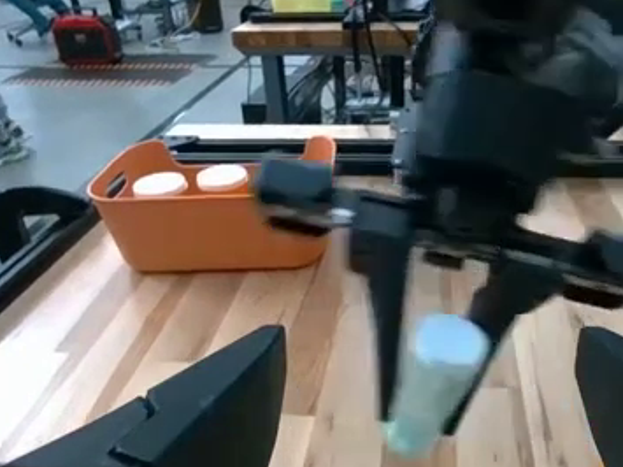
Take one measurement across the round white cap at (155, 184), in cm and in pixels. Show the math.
Physical size ~ 4.8 cm
Endpoints: (134, 184), (186, 184)
Size in pixels = 186 - 134 = 52 px
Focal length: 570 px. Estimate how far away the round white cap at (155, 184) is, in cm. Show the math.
Depth = focal length * physical size / size in pixels = 570 * 4.8 / 52 = 52.6 cm
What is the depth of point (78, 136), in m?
3.273
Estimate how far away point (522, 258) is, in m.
0.235
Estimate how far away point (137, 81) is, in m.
4.189
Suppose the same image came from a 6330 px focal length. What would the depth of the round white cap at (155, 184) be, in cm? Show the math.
Depth = focal length * physical size / size in pixels = 6330 * 4.8 / 52 = 584.3 cm
